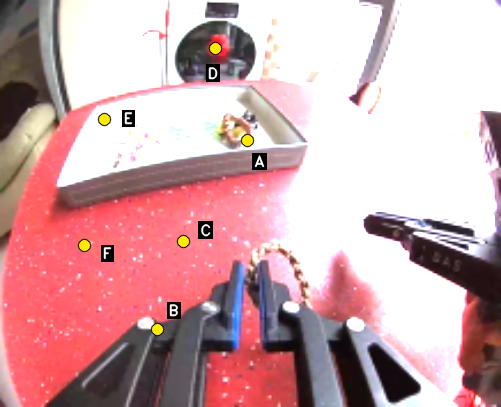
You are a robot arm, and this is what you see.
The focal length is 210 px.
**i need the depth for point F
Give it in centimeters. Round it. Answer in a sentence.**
Along the camera's viewing axis, point F is 15 cm out.

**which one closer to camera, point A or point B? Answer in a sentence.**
Weighing point A against point B for camera distance, the nearer is point B.

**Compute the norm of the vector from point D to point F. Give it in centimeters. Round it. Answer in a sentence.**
The segment joining point D and point F has a length of 124 cm.

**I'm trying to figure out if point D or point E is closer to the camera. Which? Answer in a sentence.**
Of point D and point E, nearest the camera position is point E.

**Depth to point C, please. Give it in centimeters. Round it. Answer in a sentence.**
Point C is at a depth of 17 cm.

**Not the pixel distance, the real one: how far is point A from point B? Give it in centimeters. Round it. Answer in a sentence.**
The actual distance between point A and point B is close to 23 cm.

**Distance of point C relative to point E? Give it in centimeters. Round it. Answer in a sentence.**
Point E and point C are 29 cm apart.

